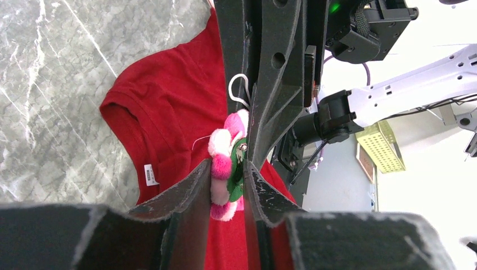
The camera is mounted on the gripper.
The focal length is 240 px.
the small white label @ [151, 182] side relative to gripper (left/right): left
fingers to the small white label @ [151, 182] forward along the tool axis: 5.7cm
